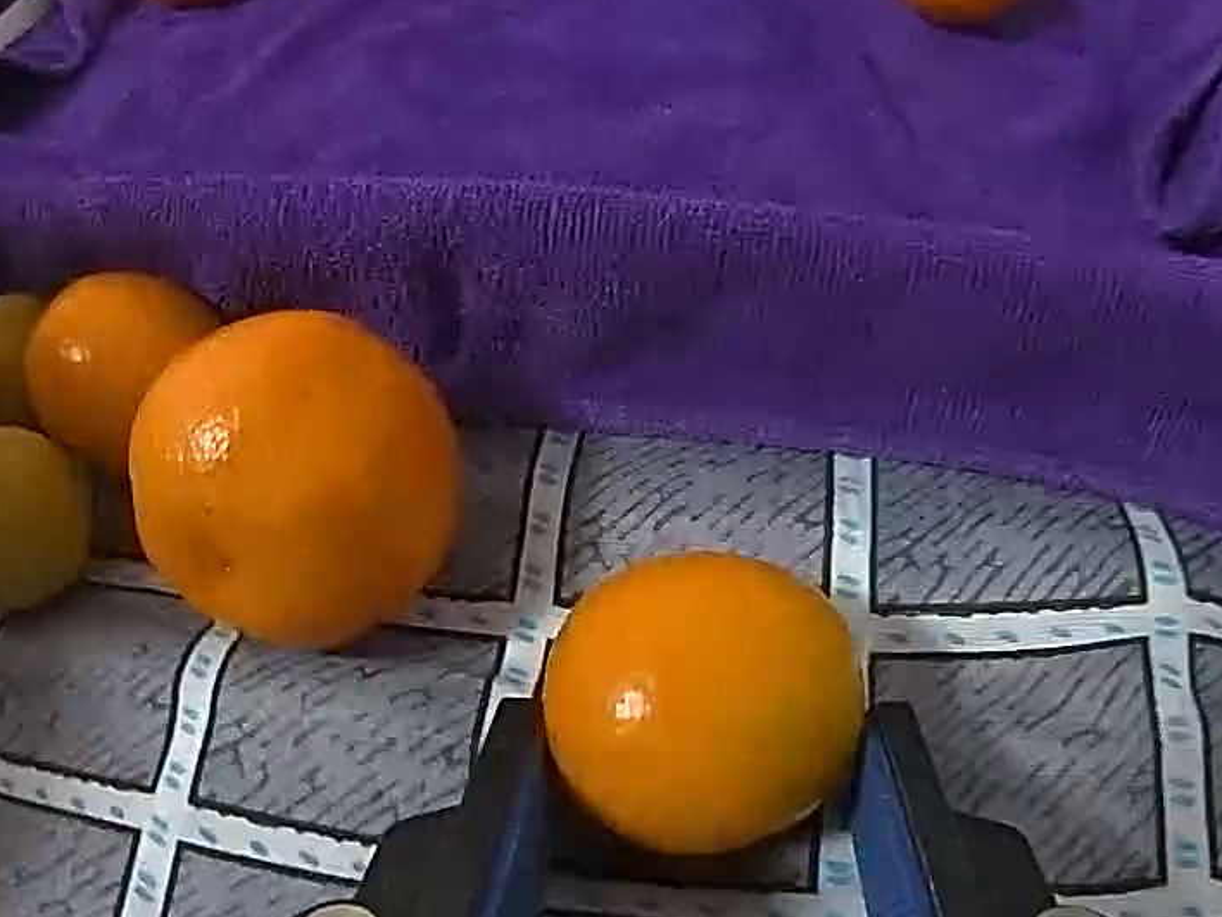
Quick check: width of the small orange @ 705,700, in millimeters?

34 mm

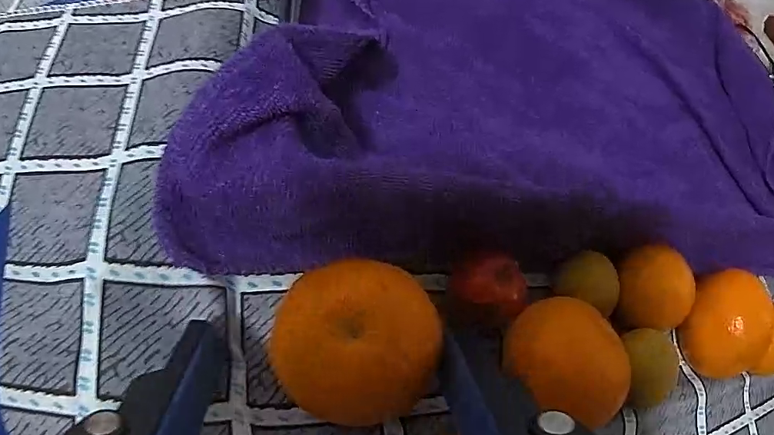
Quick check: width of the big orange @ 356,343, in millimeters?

39 mm

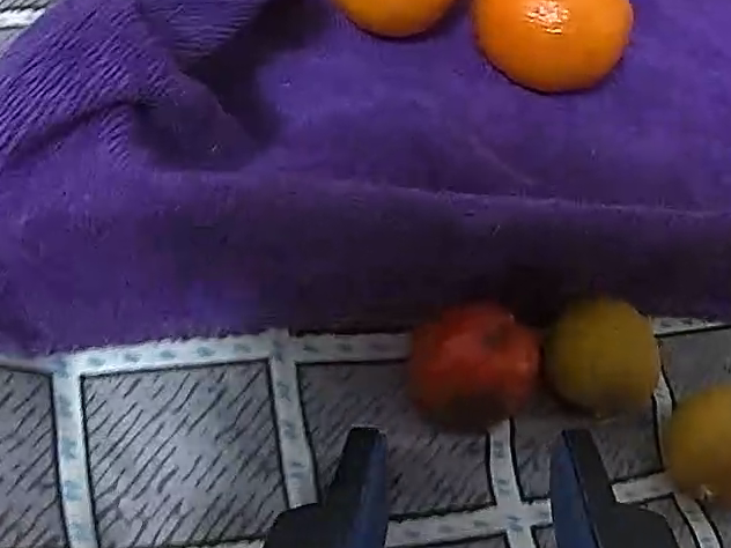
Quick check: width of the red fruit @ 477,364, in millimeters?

25 mm

